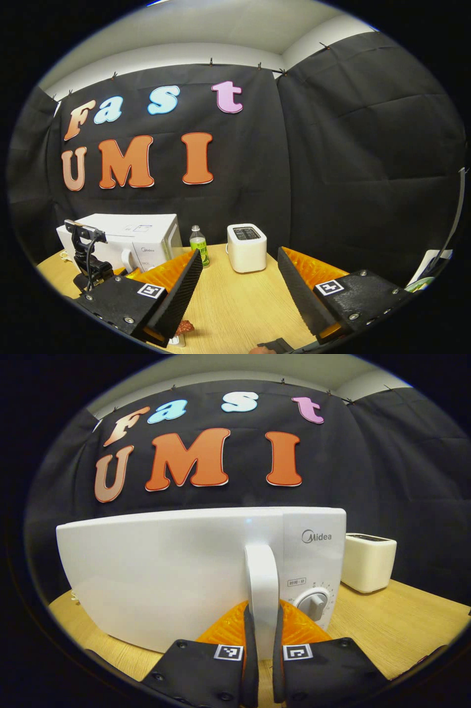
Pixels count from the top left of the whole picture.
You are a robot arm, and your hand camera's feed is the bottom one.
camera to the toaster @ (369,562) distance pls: 273mm.
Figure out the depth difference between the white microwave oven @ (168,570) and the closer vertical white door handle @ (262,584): 21mm.
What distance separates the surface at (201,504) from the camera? 652mm.
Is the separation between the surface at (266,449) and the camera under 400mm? No.
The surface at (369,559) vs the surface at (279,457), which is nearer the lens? The surface at (369,559).
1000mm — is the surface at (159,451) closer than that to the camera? Yes.
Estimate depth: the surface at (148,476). 619mm.
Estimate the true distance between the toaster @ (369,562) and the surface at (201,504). 634mm.
